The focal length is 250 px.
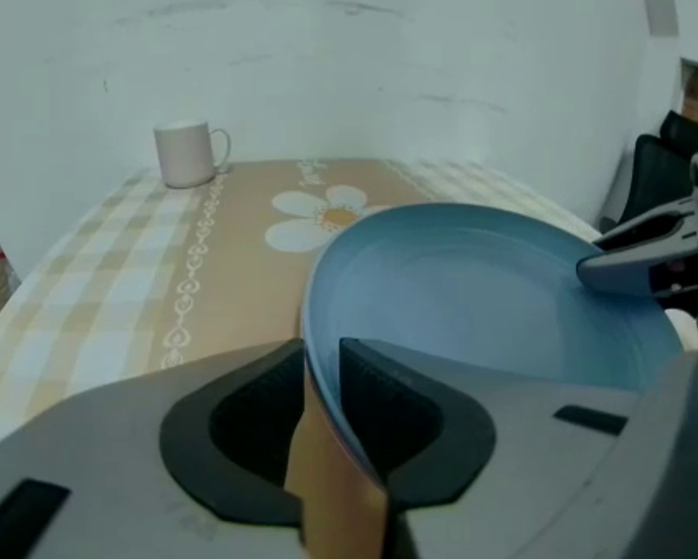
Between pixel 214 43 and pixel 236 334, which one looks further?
pixel 214 43

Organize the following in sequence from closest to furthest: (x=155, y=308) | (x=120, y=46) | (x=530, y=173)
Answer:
(x=155, y=308) < (x=120, y=46) < (x=530, y=173)

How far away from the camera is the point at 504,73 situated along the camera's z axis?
403 millimetres

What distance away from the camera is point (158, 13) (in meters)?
0.177

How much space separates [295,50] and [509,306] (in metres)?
0.463

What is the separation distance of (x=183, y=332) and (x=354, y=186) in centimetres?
29.9

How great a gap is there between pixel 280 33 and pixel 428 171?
1.205ft

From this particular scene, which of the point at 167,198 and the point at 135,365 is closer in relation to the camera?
the point at 135,365

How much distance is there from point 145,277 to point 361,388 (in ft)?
0.679

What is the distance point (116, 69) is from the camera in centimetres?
21.0

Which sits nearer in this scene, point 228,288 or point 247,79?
point 228,288

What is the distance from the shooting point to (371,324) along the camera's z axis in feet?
0.517

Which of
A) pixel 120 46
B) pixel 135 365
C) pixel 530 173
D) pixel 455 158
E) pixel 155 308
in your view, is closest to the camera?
pixel 135 365

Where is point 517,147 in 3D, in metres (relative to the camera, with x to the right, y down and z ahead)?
(0.473, -0.333, 0.553)

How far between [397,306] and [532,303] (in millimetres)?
118

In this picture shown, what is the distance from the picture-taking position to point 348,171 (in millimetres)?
398

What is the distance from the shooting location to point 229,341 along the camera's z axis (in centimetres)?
15.9

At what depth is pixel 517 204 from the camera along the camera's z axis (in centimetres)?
37.4

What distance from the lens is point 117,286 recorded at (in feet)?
0.547

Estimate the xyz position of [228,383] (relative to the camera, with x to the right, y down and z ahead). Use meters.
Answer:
(-0.035, 0.033, 0.069)

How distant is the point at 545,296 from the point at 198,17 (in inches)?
22.87

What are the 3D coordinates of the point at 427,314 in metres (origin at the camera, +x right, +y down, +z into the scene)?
(0.053, 0.025, 0.171)

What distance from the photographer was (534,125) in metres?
0.520
